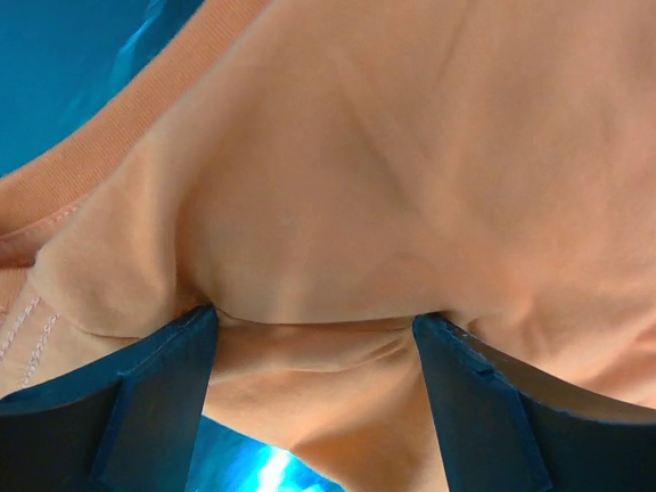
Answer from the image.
Find the distance between pixel (500, 204) and the camera.
13.2 centimetres

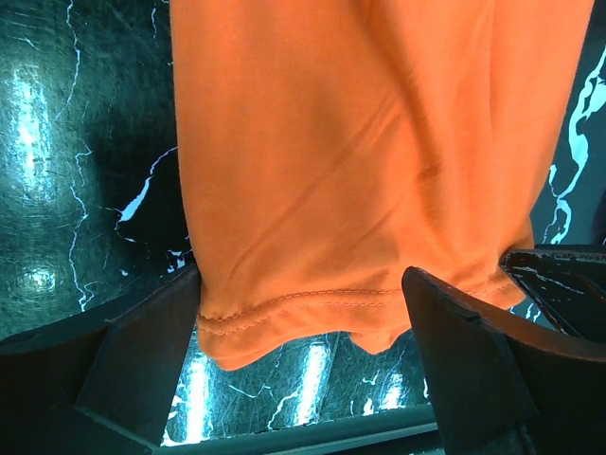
Find the distance between pixel (28, 120) and the camera.
11.5 centimetres

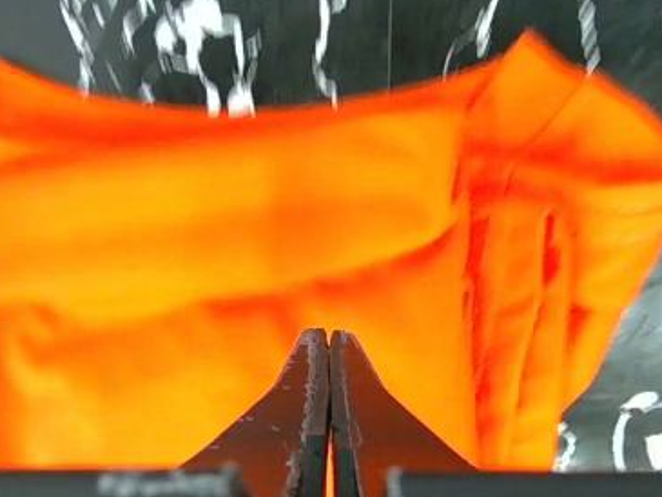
Find the distance between pixel (301, 278) and the camera.
19.9 centimetres

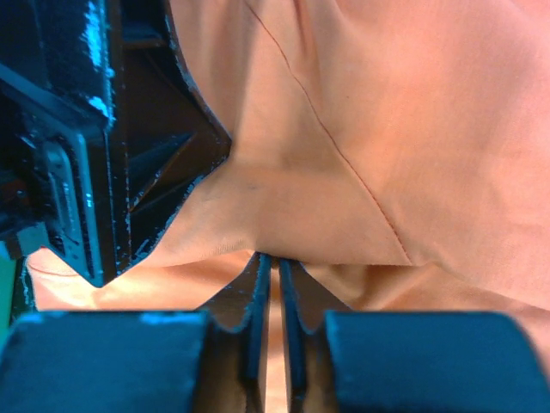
Find the distance between pixel (534, 157) and the camera.
10.9 centimetres

